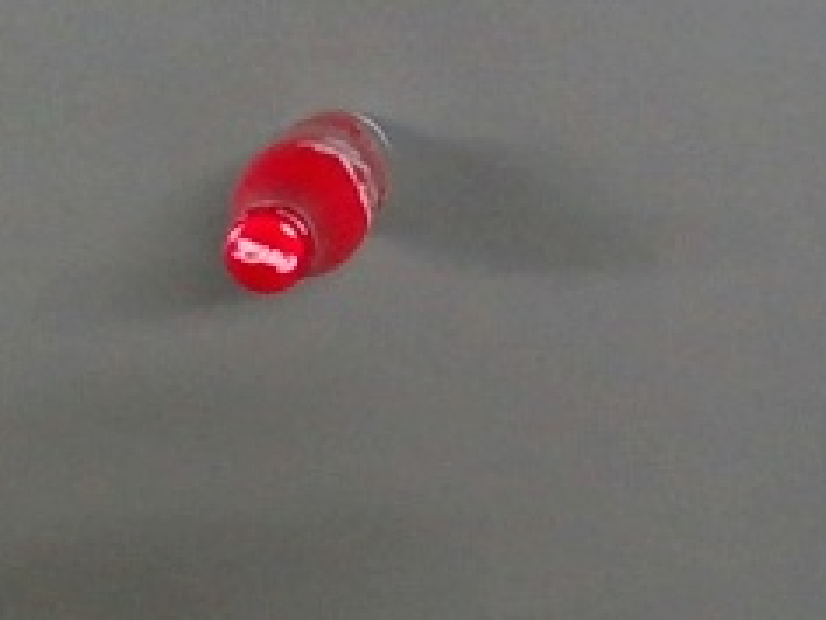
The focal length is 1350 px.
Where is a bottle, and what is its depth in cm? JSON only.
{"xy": [306, 194], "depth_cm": 46.7}
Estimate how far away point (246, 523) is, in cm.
65.1
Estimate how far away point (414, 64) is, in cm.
60.3
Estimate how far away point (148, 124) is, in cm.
60.9
